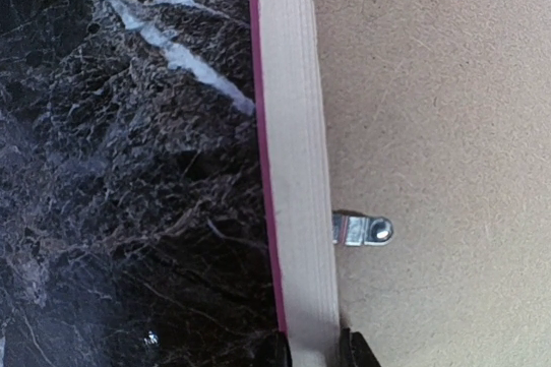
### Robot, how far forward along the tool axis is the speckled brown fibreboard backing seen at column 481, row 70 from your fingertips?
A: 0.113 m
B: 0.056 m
B: 0.056 m

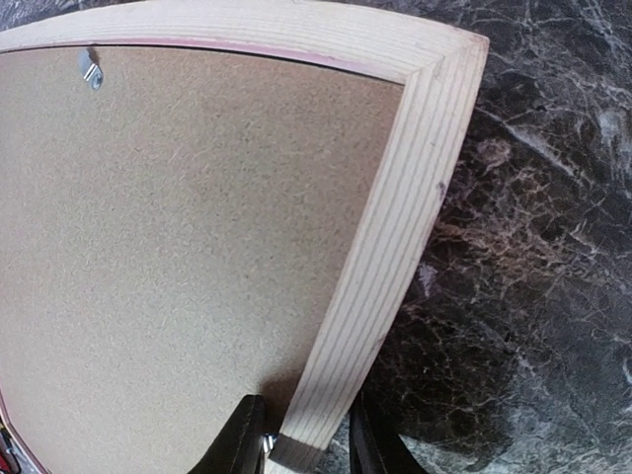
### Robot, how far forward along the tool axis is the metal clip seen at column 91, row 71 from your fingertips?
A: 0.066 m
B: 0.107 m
A: 0.066 m

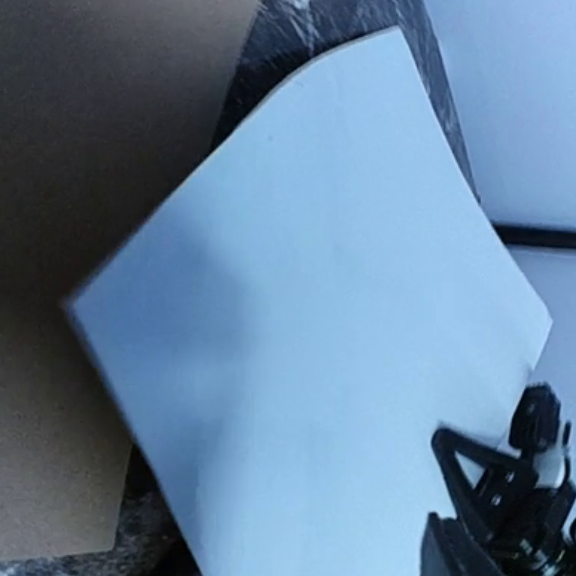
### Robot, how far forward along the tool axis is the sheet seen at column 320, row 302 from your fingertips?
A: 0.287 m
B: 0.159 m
B: 0.159 m

